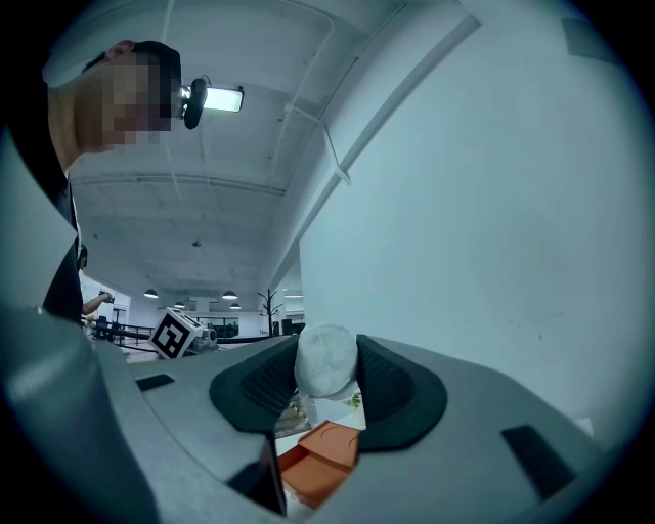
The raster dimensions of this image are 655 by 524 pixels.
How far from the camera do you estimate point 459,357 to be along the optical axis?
0.34 m

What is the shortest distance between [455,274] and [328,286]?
2.826 feet

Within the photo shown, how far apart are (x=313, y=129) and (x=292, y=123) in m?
0.30

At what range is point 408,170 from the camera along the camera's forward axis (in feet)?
1.88

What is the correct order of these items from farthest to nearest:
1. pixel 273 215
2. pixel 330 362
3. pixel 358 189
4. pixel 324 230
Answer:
pixel 273 215
pixel 324 230
pixel 358 189
pixel 330 362

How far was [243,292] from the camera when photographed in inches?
208.45

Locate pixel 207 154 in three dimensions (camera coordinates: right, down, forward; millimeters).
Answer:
(-1815, -1586, 1658)

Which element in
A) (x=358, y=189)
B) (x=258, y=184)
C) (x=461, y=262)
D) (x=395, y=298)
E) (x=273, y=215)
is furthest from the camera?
(x=273, y=215)

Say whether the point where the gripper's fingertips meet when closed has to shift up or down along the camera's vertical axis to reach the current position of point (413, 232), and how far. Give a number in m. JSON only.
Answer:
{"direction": "up", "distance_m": 0.161}

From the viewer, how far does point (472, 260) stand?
1.180 ft

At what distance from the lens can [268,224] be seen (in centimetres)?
361.7

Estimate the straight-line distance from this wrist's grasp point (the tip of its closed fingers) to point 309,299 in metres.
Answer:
1.40

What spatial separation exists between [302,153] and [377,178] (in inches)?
66.13

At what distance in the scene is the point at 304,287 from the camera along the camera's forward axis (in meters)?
1.61

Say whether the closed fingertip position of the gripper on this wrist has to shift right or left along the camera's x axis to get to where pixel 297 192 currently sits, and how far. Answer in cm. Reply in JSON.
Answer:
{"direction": "left", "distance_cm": 41.9}

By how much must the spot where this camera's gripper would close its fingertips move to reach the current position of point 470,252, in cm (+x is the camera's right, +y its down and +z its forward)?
(43.2, -7.7, 26.0)

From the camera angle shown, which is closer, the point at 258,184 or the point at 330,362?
the point at 330,362

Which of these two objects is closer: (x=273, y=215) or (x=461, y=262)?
(x=461, y=262)

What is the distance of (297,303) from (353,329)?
424.5cm

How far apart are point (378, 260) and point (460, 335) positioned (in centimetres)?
45.7

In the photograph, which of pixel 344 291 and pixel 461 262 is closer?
pixel 461 262

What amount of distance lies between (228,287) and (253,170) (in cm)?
472.8

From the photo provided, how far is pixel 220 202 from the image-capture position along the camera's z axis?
2686 mm

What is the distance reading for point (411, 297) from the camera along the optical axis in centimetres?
54.0

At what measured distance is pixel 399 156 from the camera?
0.62 meters

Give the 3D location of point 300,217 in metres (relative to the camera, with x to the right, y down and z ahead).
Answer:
(-0.330, -0.495, 1.722)

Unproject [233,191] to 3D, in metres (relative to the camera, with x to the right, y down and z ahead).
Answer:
(-1.840, -1.324, 2.556)
